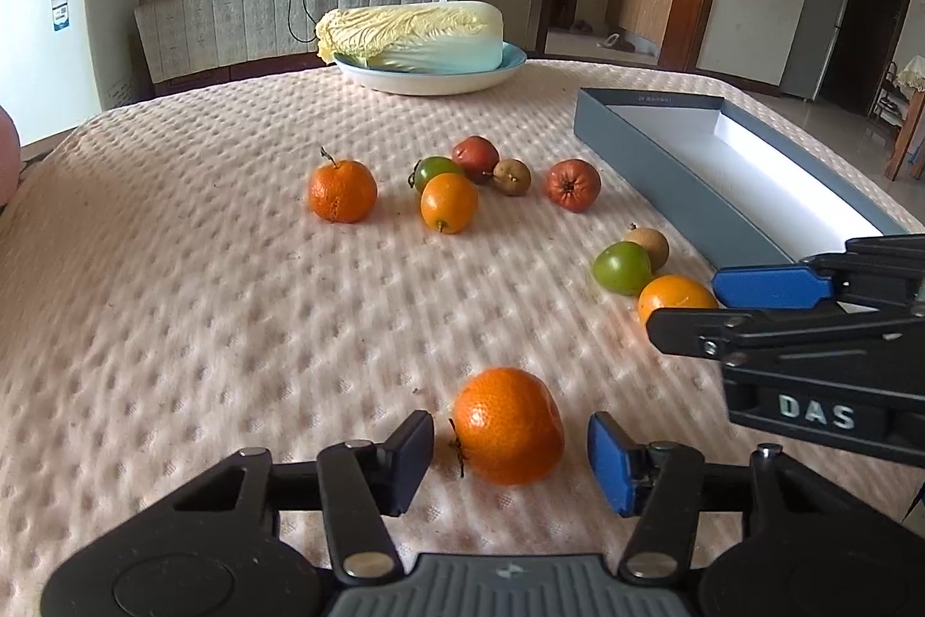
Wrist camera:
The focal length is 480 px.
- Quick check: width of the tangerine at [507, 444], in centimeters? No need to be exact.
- 3 cm
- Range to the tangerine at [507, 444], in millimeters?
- 133 mm
